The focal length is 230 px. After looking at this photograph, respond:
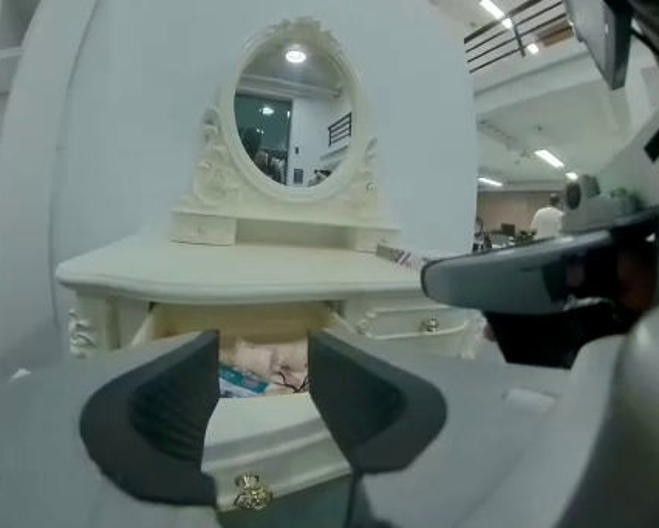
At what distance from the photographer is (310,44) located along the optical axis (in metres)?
0.642

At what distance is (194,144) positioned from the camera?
22.66 inches

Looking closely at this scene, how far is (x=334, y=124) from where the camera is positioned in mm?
789

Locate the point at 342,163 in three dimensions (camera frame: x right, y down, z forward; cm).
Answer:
(5.9, -35.9, 80.7)

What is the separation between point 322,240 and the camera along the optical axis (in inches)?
30.28

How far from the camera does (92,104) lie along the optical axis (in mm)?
383

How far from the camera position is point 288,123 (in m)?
0.710

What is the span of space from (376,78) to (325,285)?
90.2 cm

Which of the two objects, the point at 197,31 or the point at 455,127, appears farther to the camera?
the point at 455,127

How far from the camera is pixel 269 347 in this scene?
38.7cm

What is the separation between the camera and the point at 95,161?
0.445 metres

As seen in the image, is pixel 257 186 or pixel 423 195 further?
pixel 423 195

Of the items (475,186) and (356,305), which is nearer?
(356,305)

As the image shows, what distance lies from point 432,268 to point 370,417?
0.288ft

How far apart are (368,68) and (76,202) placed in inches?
47.37

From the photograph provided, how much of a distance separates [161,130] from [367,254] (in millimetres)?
755

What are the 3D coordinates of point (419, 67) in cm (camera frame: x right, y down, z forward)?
(49.3, -89.8, 89.4)
